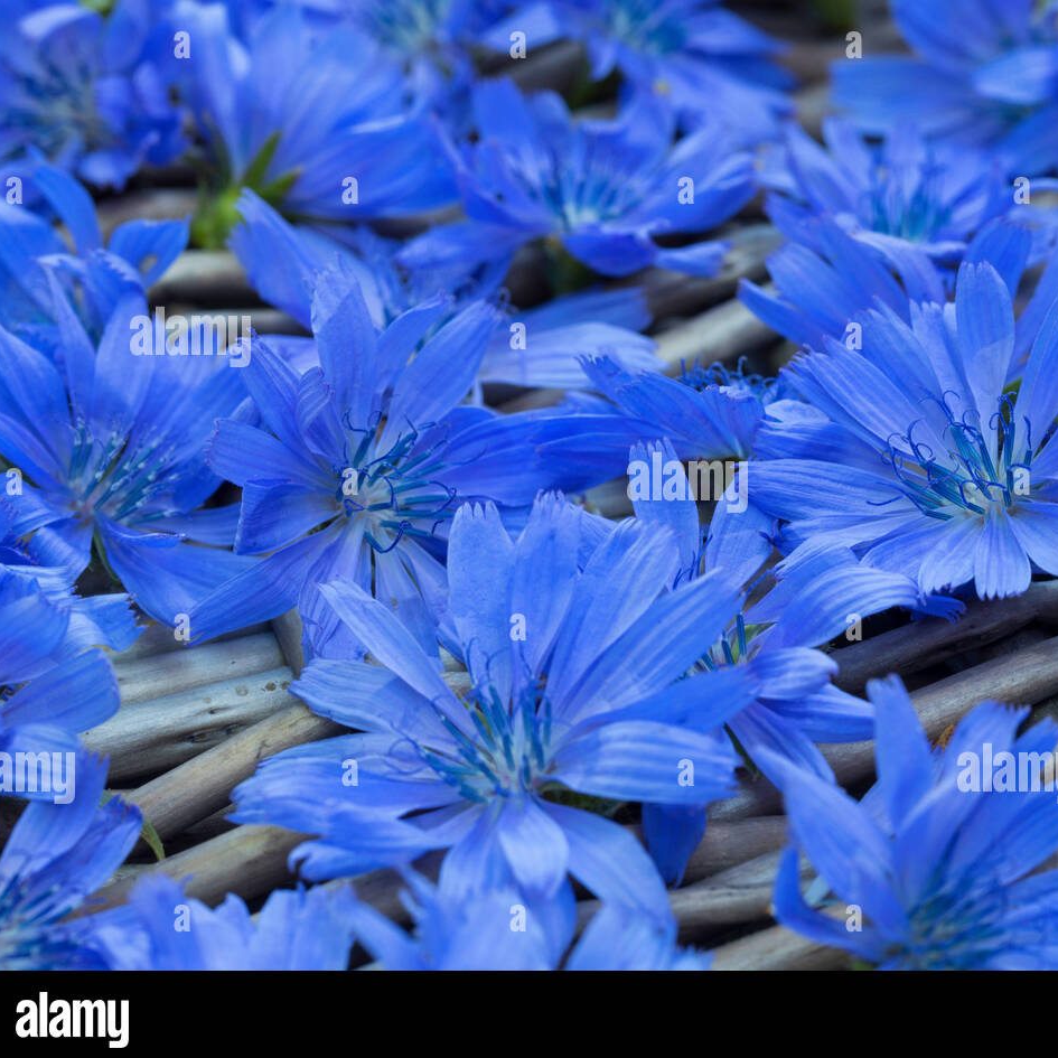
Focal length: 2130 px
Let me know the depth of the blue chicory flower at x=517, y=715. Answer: About 15.0 cm.
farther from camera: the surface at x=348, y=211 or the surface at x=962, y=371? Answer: The surface at x=348, y=211.
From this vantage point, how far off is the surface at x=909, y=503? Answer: About 16.4 cm.
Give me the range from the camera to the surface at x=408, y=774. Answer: About 15.0 cm.
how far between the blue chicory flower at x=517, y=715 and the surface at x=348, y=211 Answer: About 6.3 cm.
